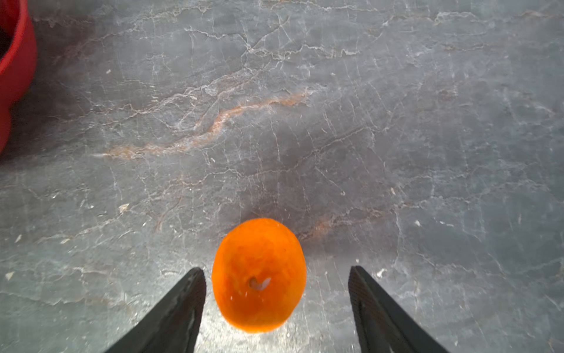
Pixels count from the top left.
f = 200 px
Which of these two is further from the camera: the spot at (254, 303), the spot at (271, 65)? Format: JSON
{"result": "spot at (271, 65)"}

Report the point-to-point distance between the spot at (58, 240) and the spot at (109, 240). I need it in millimeters. Format: JSON
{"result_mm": 37}

Determine whether the spot at (109, 240) is positioned at a distance of less than 210 millimeters from the camera. Format: JSON
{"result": true}

need distance the spot at (215, 265) to the spot at (342, 77)
I need it in millimeters. Format: JSON
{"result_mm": 165}

By how much does the camera's distance to the spot at (342, 77) exceed its distance to the spot at (215, 265)? I need it in millimeters. Format: JSON
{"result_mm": 48}

Is the spot at (48, 276) in excess of 300 millimeters from the lens? Format: JSON
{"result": false}

Say the depth of the spot at (58, 240). I need it in millimeters. Format: JSON
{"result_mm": 146}

